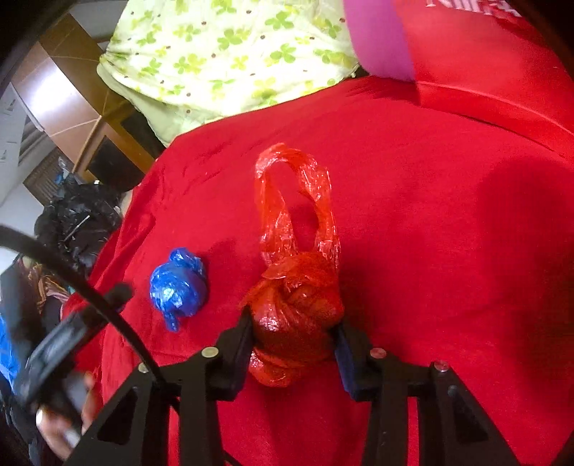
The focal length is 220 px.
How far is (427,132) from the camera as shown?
19.0cm

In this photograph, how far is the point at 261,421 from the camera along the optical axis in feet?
0.417

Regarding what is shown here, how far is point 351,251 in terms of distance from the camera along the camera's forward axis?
0.168 metres

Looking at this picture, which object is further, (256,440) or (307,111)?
(307,111)

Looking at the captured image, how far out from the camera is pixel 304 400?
0.409ft

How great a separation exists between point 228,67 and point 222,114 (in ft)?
0.692

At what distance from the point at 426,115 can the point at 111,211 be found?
943 millimetres

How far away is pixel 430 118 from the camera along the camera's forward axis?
19.8 centimetres

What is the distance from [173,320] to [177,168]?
1.480 ft

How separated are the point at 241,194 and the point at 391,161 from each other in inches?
8.13

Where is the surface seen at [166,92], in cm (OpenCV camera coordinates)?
(-46.4, -59.8, 56.3)

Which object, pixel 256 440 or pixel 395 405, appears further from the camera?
pixel 256 440

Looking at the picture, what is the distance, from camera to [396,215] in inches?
6.47

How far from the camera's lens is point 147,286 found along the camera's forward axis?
1.077ft

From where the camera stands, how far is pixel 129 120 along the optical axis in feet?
2.143

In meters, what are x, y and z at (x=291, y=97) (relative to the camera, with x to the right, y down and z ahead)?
(0.001, -0.481, 0.562)

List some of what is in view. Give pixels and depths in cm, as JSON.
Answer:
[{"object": "red cloth cover", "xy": [448, 251], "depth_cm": 12.8}]

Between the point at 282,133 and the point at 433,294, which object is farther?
the point at 282,133
